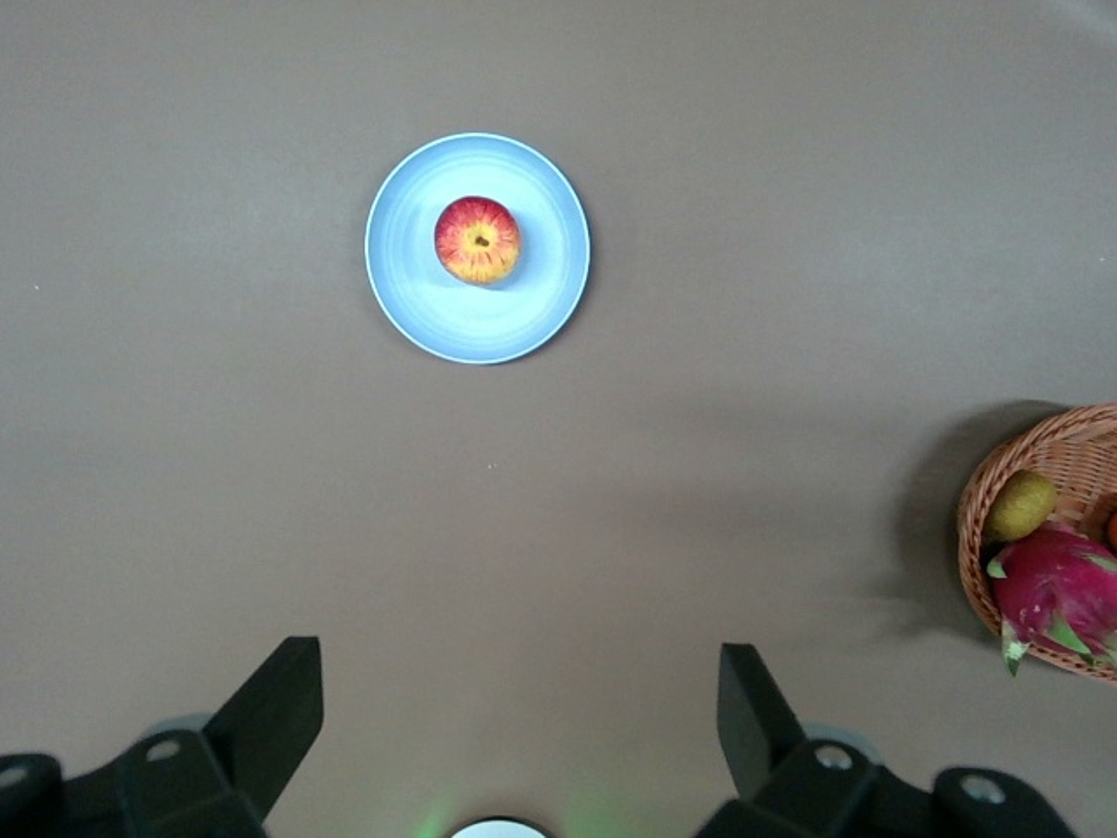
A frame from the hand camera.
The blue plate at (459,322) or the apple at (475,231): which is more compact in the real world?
The apple.
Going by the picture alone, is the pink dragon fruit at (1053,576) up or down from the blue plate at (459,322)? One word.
Down.
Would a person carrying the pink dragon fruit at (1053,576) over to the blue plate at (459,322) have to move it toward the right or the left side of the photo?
Left.
